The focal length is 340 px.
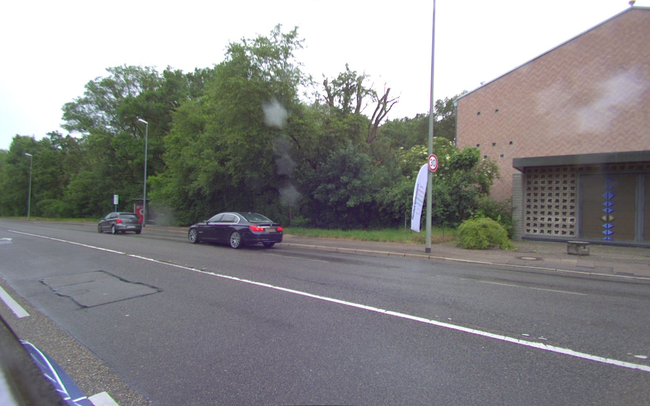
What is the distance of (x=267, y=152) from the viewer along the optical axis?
20014 millimetres

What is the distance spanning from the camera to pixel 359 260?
10.7 metres

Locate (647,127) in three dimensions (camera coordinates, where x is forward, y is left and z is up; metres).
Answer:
(17.29, -16.74, 3.70)

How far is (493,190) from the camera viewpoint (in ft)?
71.2

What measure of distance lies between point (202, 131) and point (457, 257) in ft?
85.6

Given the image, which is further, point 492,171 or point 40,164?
point 40,164

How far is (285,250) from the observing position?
13.9 m

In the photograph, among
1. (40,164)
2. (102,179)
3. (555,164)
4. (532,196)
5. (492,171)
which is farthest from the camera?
(40,164)

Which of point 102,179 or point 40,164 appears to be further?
point 40,164

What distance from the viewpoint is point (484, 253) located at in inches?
459

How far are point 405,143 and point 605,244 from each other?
46190 millimetres

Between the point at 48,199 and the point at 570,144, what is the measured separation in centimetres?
6767

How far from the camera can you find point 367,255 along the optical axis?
12.3m

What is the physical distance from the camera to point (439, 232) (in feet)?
55.0

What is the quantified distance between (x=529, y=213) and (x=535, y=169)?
86.8 inches

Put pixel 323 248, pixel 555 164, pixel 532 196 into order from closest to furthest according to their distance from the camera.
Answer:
pixel 323 248 < pixel 555 164 < pixel 532 196

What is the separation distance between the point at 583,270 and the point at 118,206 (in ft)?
162

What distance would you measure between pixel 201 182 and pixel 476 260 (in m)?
20.7

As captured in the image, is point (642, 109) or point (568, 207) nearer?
point (568, 207)

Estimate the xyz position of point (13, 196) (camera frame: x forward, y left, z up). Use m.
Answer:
(62.70, 56.97, 1.04)

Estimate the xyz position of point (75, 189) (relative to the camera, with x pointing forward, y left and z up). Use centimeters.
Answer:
(4611, 3336, 159)

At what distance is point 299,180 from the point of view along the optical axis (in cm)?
2086

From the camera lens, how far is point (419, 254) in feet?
38.9
